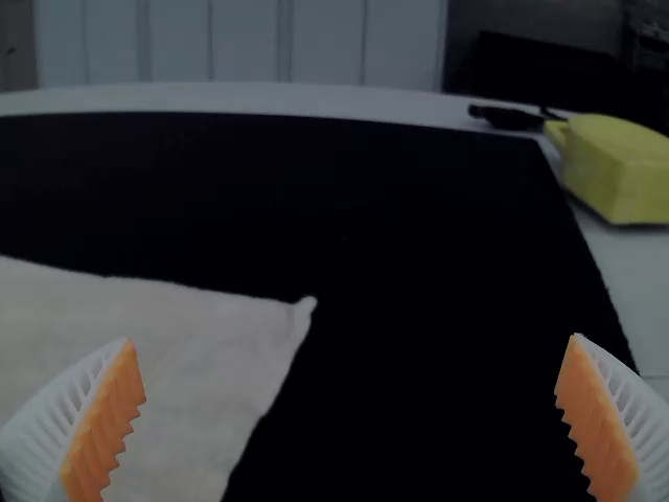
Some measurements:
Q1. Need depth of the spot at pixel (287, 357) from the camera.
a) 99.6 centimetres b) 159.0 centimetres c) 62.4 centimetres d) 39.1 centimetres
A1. d

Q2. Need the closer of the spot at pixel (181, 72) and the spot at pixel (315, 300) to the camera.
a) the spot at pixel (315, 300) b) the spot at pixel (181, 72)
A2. a

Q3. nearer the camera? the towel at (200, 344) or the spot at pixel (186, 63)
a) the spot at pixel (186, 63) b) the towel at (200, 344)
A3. b

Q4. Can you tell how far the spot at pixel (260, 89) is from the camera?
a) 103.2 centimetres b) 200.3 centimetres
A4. a

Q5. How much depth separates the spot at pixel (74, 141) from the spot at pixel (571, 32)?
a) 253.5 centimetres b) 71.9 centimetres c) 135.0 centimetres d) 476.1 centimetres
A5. a

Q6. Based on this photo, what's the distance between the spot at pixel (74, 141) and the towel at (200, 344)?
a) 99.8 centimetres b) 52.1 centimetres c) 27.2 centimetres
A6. b

